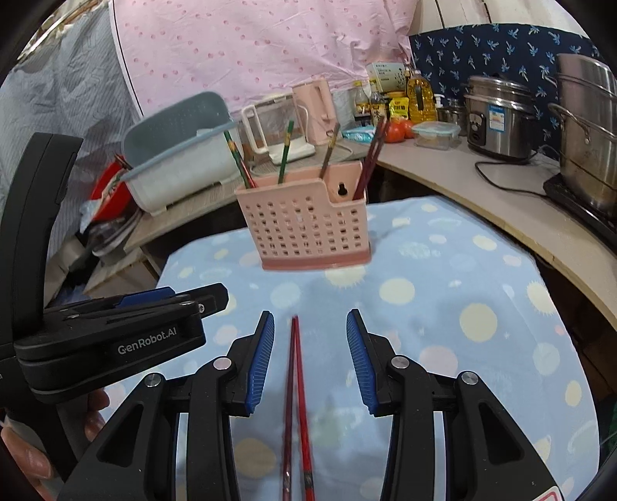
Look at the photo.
**Question:** Width of the pink basket @ <305, 223> greater than 0.4 m? (Y/N)
**Answer:** N

**Question:** Work out how far the bright red chopstick @ <300, 407> is from the pink basket @ <305, 223>. In m, please.
**Answer:** 0.239 m

**Question:** Camera distance of the bright red chopstick @ <300, 407>? In m, please.
**Answer:** 0.213 m

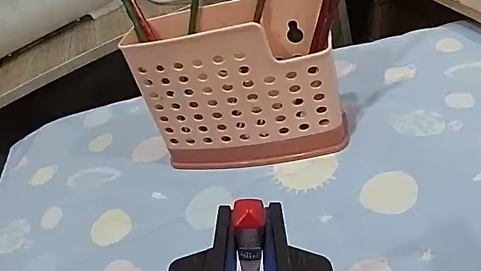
**Question:** Camera distance of the pink basket @ <234, 93>? In m, please.
**Answer:** 0.392 m

